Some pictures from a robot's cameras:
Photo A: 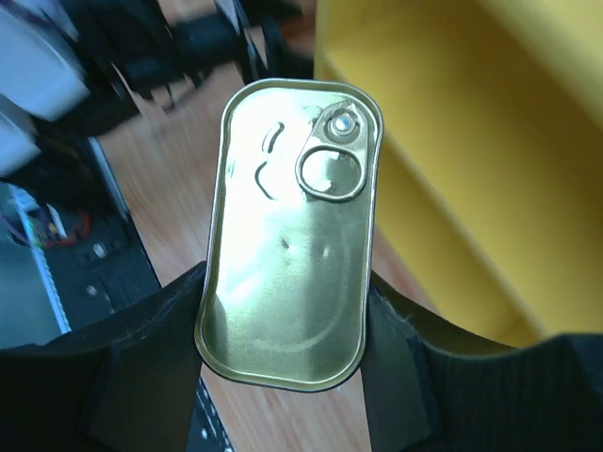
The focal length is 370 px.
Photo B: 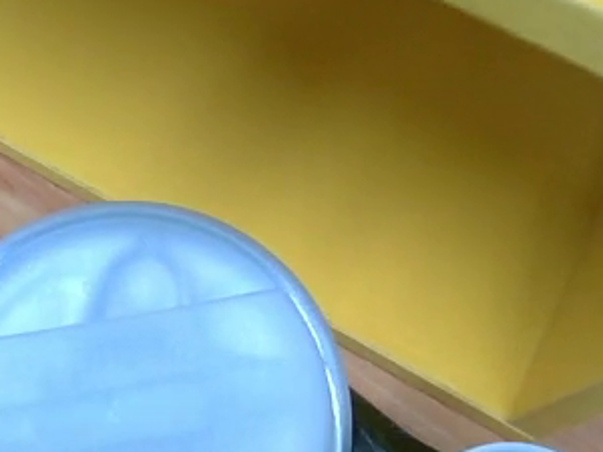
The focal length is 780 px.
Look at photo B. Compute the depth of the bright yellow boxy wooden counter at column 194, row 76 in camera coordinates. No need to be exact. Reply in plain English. About 33cm from the camera.
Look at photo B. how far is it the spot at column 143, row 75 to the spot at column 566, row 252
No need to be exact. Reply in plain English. I get 18cm.
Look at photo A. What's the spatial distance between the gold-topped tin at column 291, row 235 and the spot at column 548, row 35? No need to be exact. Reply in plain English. Best guess: 13cm.
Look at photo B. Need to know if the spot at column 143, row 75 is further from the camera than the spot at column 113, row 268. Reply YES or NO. YES.
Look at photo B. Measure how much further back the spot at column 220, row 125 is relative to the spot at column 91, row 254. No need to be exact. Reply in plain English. The spot at column 220, row 125 sits 21cm further back.
